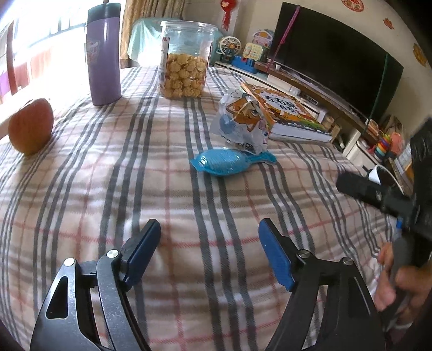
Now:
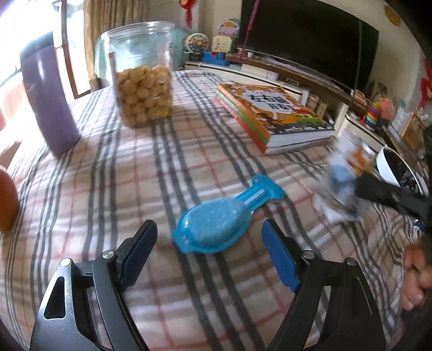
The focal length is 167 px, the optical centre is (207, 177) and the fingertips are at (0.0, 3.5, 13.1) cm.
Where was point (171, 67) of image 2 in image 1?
[209, 60]
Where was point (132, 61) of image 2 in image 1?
[179, 48]
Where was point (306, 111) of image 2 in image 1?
[310, 117]
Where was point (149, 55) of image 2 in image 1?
[193, 46]
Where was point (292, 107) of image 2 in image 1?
[299, 112]
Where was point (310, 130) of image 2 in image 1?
[309, 130]
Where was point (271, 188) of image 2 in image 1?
[268, 155]
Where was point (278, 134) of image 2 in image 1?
[280, 123]
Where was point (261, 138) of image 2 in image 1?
[267, 125]
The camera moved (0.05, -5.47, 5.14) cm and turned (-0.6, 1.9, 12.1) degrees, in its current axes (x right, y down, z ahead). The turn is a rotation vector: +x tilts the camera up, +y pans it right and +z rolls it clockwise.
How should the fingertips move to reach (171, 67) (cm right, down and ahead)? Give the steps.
Match in image 1: (209, 60)
Lens distortion: too large to triangulate
Depth ~ 19.4 cm
Right of the camera ~ -5.1 cm
Down from the camera ~ -15.6 cm
From the fingertips = (right, down, depth) - fingertips = (-5.1, -15.6, 19.4) - (0.0, 3.5, 13.1) = (-5.1, -19.1, 6.3) cm
Would the fingertips close on that exact spot? no
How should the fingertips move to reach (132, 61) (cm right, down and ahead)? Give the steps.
Match in image 1: (179, 48)
Lens distortion: too large to triangulate
Depth ~ 16.0 cm
Right of the camera ~ -9.7 cm
Down from the camera ~ -14.9 cm
From the fingertips = (right, down, depth) - fingertips = (-9.7, -14.9, 16.0) - (0.0, 3.5, 13.1) = (-9.7, -18.4, 2.9) cm
Would the fingertips close on that exact spot? no
